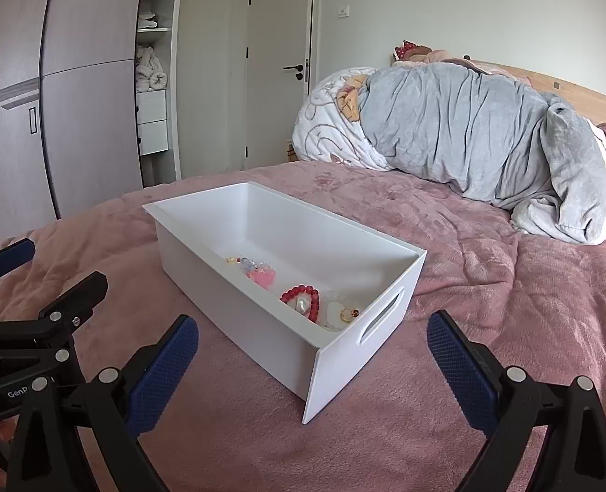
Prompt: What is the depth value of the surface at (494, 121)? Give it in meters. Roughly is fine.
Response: roughly 0.60 m

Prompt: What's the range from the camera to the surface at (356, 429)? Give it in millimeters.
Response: roughly 189 mm

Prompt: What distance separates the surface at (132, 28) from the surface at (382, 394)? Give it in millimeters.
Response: roughly 1903 mm

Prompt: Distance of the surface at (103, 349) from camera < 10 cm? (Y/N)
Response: N

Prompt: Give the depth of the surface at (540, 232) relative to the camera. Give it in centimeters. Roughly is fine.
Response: roughly 50 cm

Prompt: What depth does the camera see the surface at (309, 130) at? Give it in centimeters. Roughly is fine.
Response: roughly 90 cm

